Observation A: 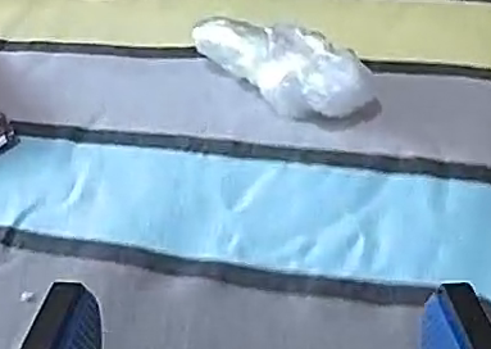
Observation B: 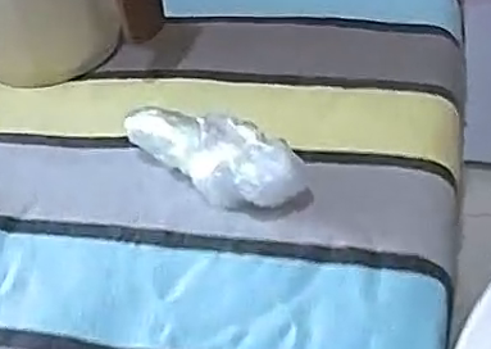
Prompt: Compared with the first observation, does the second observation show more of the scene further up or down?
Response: Up

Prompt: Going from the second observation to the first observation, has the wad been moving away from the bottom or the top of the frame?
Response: The bottom

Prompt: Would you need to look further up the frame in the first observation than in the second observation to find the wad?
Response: Yes

